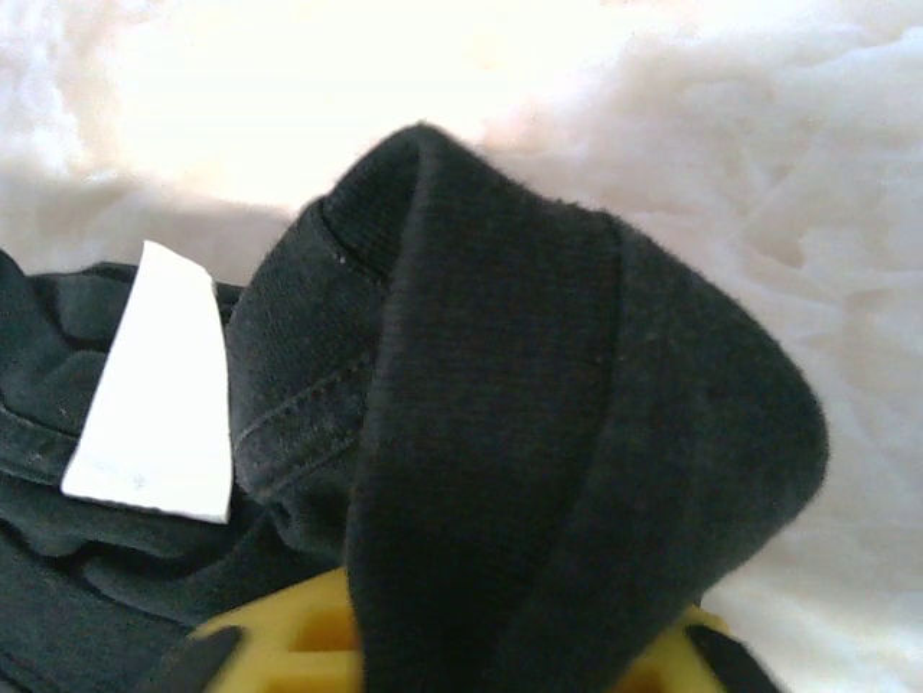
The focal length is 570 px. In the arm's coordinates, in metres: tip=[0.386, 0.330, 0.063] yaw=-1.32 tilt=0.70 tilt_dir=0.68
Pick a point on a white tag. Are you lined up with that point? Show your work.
White tag: at (152, 383)
Where the gripper would land if lowered vertically: (531, 528)
Gap right in the image ~ -0.050 m
Gap up in the image ~ 0.030 m
Image right, in the arm's axes = (cos(yaw), sin(yaw)) = (cos(-1.32), sin(-1.32)) = (0.248, -0.969)
Image up, in the arm's axes = (-sin(yaw), cos(yaw)) = (0.969, 0.248)
Move = gap right * image right + gap up * image up = -0.050 * (0.248, -0.969) + 0.030 * (0.969, 0.248) = (0.017, 0.056) m
New position = tip + move = (0.386, 0.330) + (0.017, 0.056) = (0.403, 0.386) m
Length of the move = sqrt(0.017**2 + 0.056**2) = 0.059 m
Lined up (within 0.02 m)? 0.059 >= 0.02, so no
